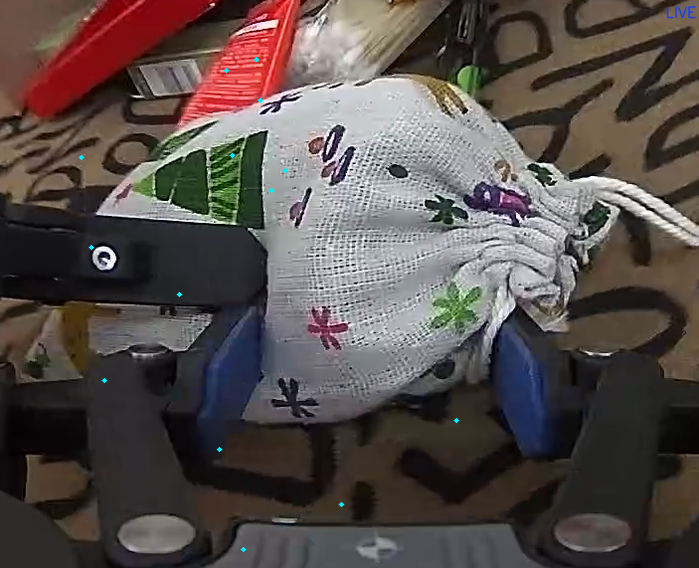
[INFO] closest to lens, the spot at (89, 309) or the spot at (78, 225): The spot at (78, 225)
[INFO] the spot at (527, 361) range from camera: 111 mm
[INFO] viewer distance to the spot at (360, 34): 235 mm
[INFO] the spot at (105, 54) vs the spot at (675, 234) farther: The spot at (105, 54)
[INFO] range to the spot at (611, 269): 178 mm
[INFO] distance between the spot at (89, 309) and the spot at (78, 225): 53 mm
